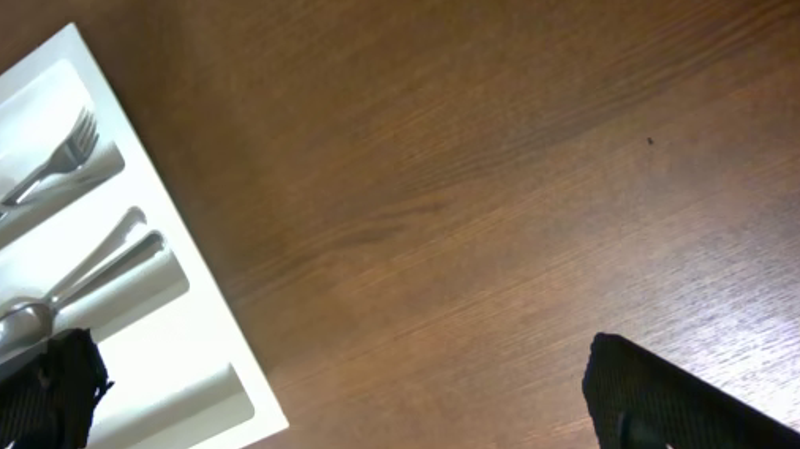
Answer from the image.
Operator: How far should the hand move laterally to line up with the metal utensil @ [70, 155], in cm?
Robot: 22.9 to the left
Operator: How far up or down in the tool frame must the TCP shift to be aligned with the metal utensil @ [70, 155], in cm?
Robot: 9.8 down
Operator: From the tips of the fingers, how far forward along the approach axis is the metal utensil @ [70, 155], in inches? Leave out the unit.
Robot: 12.7
